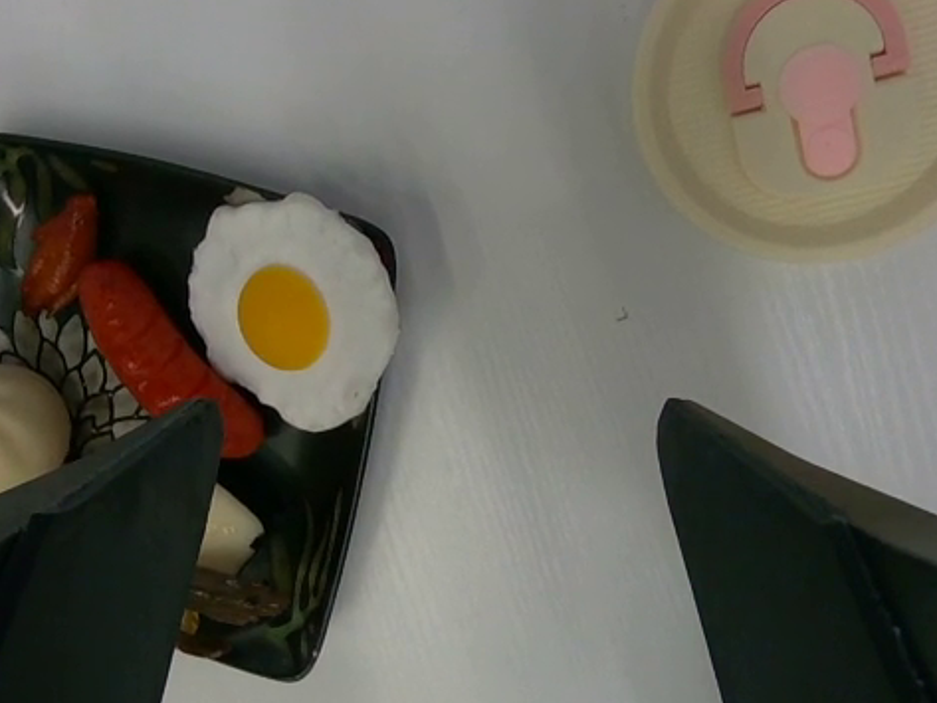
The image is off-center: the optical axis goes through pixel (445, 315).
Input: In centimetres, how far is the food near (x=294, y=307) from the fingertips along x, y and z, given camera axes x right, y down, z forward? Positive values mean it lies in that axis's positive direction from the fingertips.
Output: -5.3, -2.2, 13.1
